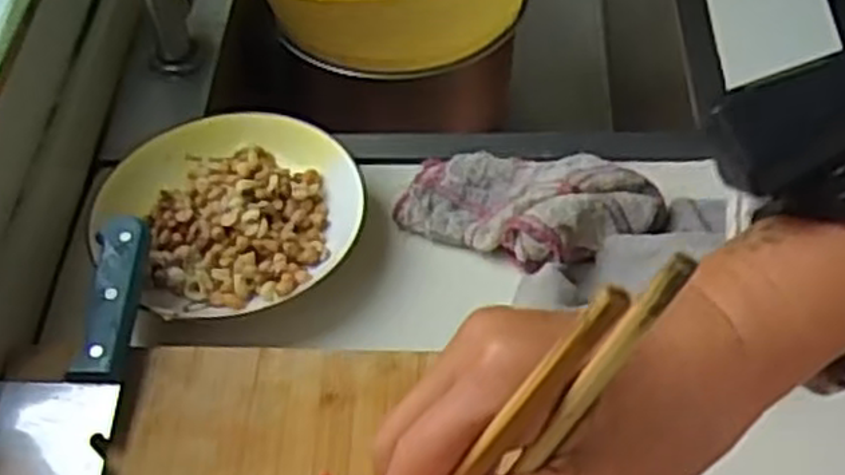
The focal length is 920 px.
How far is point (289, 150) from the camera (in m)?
0.573
